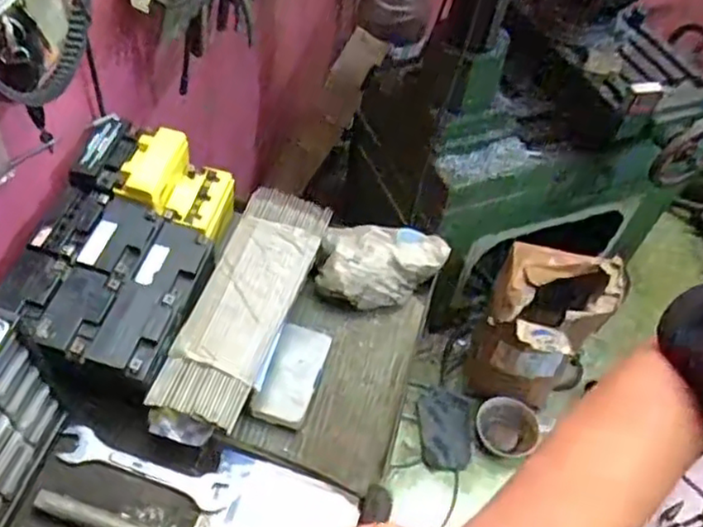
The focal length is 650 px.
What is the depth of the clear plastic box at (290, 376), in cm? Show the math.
Opposite edges: (307, 328), (271, 424)
True size across the line of sight: about 12.5 cm
Size in pixels = sqrt((307 - 271)^2 + (424 - 328)^2) = 103 px
Distance from the camera = focal length * true size / size in pixels = 650 * 12.5 / 103 = 78.9 cm
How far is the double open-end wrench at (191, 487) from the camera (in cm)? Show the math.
Opposite edges: (63, 434), (238, 495)
True size across the line of sight: about 21.0 cm
Size in pixels = sqrt((238 - 63)^2 + (495 - 434)^2) = 185 px
Distance from the camera = focal length * true size / size in pixels = 650 * 21.0 / 185 = 73.8 cm
